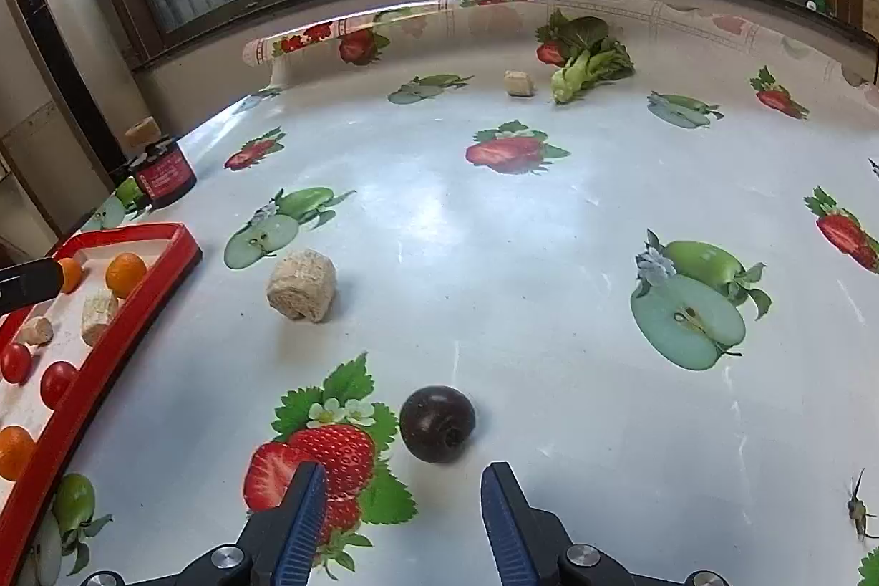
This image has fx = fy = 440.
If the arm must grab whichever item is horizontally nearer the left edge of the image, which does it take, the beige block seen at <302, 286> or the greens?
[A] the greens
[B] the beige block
[B]
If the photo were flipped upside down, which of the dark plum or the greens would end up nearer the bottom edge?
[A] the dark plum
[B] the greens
[B]
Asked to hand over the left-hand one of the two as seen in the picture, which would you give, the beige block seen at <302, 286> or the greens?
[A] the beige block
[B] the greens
[A]
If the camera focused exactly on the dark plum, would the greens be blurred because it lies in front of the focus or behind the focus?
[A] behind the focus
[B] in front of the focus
[A]
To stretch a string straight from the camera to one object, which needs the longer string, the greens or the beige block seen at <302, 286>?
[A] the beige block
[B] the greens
[B]
